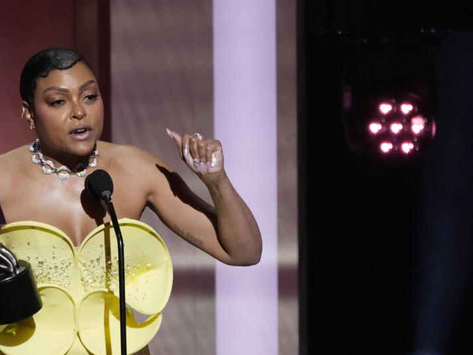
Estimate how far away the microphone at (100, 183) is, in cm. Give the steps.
Edges: (99, 169), (99, 201)
Real size across the line of sight: about 5.8 cm
Size in the image = 201 - 169 = 32 px
Focal length: about 8440 px
Distance = focal length * real size / size in the image = 8440 * 5.8 / 32 = 1529.8 cm
